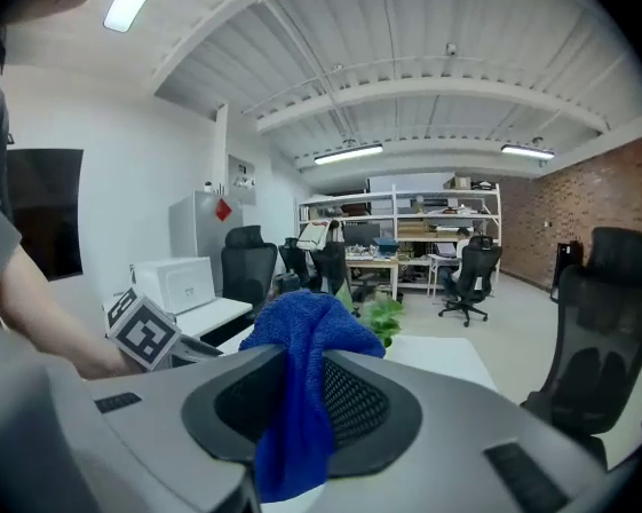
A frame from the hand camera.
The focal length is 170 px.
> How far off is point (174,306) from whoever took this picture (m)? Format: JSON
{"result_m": 0.62}
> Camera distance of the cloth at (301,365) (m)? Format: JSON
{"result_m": 0.10}
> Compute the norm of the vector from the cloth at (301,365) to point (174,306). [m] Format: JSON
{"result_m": 0.86}
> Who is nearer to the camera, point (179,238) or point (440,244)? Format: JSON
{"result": "point (179,238)"}
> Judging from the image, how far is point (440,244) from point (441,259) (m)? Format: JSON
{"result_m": 0.38}
